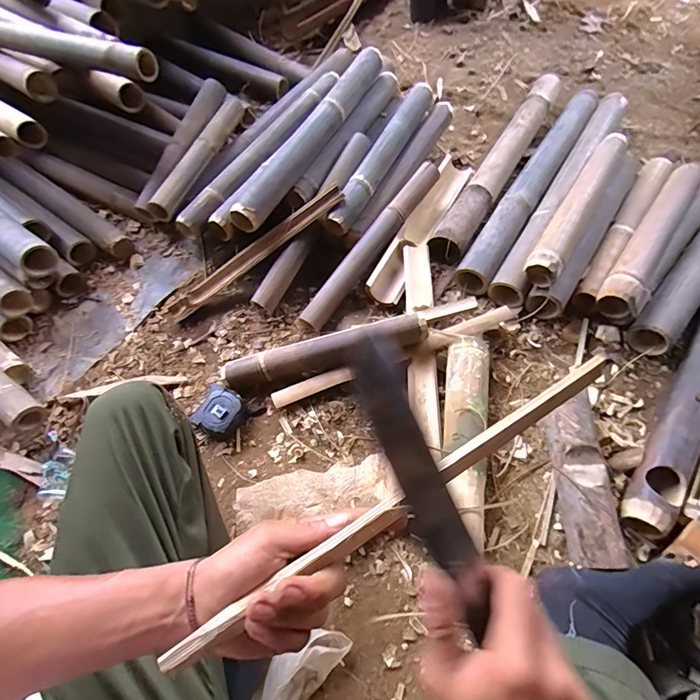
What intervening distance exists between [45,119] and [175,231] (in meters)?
0.365

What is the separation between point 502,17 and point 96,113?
52.14 inches

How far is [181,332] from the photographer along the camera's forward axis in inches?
32.84

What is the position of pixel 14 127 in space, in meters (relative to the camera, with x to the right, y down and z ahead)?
(-0.616, -0.407, 0.735)

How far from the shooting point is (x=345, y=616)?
0.591 metres

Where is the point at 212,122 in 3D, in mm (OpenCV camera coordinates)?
(-328, -543, 957)

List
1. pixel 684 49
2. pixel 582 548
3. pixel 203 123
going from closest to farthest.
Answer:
pixel 582 548 < pixel 203 123 < pixel 684 49

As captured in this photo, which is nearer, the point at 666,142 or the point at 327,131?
the point at 327,131

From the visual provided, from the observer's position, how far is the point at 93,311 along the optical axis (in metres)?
0.858

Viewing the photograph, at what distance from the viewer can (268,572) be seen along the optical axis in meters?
0.268

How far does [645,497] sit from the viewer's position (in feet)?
1.917

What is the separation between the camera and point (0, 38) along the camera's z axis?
793 millimetres

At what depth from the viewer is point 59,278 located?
84.5 centimetres

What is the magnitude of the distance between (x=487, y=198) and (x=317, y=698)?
0.954 m

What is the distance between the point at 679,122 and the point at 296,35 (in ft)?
3.845

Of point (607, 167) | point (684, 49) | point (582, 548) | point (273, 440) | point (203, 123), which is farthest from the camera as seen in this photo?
point (684, 49)

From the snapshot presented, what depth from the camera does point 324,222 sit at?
842 millimetres

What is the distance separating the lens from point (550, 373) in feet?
2.469

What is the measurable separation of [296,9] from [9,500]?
1588 millimetres

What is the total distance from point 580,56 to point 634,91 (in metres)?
0.203

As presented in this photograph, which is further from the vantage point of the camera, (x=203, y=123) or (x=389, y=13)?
(x=389, y=13)

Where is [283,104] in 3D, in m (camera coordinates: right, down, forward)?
(-0.177, -0.651, 1.062)

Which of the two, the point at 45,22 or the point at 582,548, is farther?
the point at 45,22
